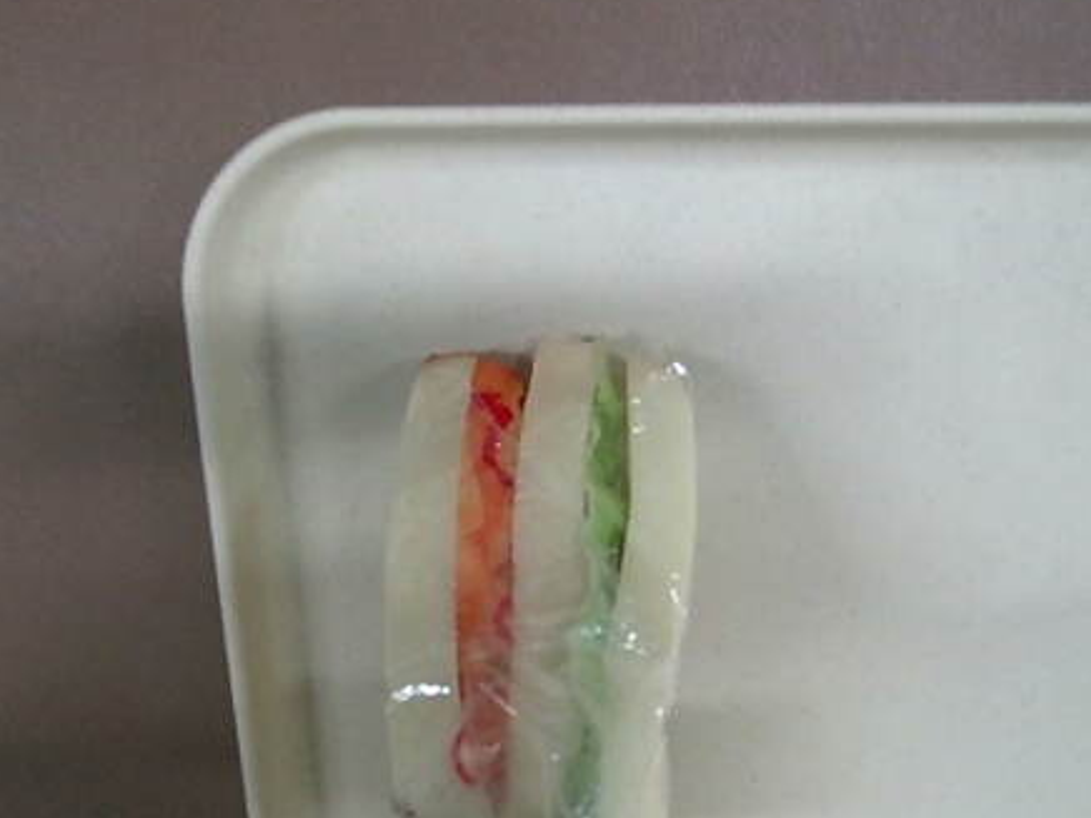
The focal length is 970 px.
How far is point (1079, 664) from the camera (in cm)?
21.3
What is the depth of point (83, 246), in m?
0.19
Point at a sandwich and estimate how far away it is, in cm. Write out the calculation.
Pixel: (536, 646)
Endpoints: (387, 684), (671, 698)
Apparent span = sqrt((671 - 387)**2 + (698 - 684)**2) = 284 px
True span ~ 4.1 cm
Depth = focal length * true span / apparent span = 970 * 4.1 / 284 = 14.0 cm
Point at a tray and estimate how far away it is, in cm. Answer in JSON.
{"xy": [1064, 494], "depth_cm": 20.4}
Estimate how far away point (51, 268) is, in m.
0.19
